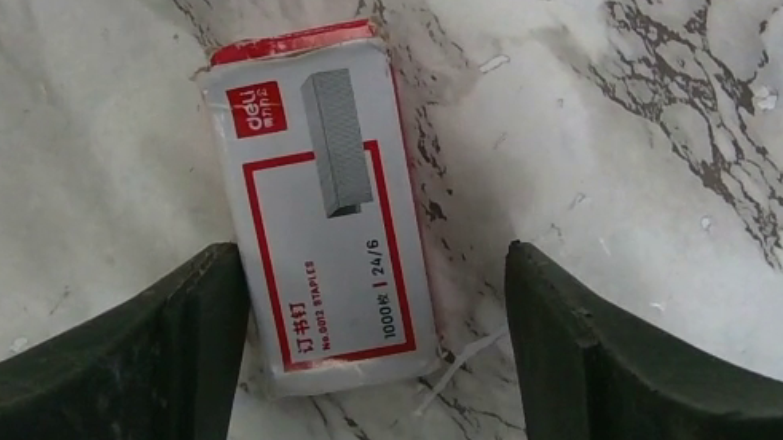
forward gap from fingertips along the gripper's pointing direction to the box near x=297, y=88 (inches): 0.6
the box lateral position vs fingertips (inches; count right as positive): -0.6
